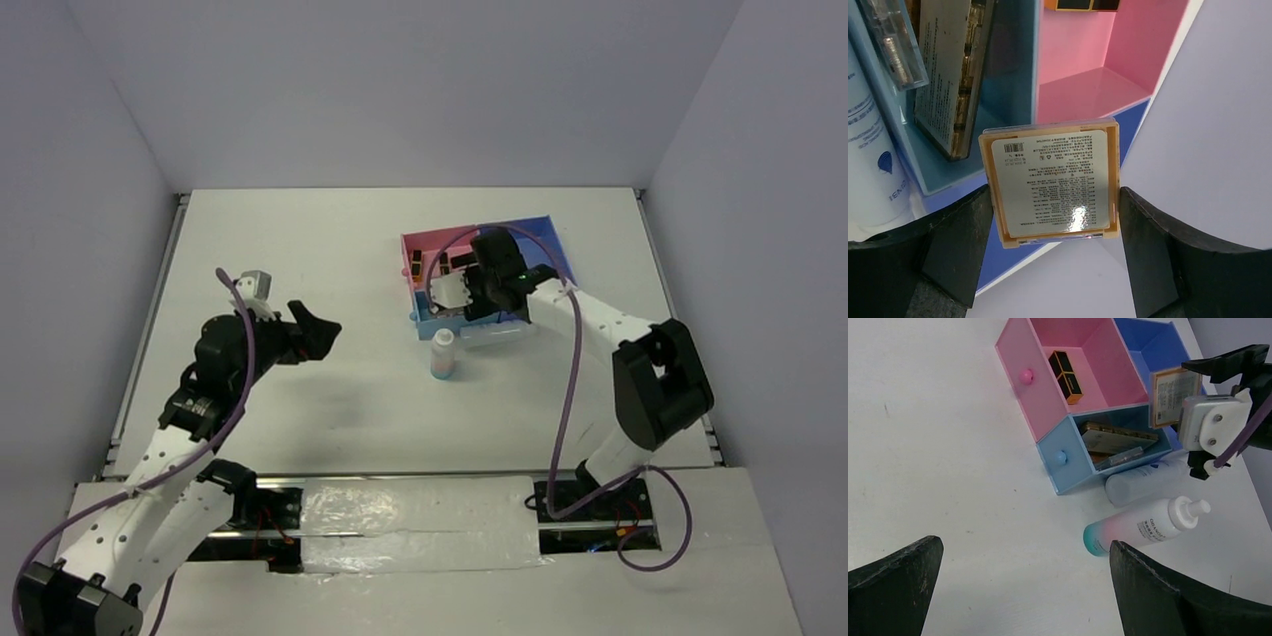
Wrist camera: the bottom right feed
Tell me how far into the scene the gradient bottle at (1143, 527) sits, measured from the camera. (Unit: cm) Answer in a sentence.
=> The camera sees the gradient bottle at (1143, 527) at a depth of 32.1cm.
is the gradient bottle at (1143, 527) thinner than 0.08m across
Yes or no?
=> yes
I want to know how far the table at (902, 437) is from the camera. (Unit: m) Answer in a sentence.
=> The camera sees the table at (902, 437) at a depth of 0.321m.
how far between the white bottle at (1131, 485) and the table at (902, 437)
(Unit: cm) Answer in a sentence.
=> The straight-line distance between the white bottle at (1131, 485) and the table at (902, 437) is 28.5cm.
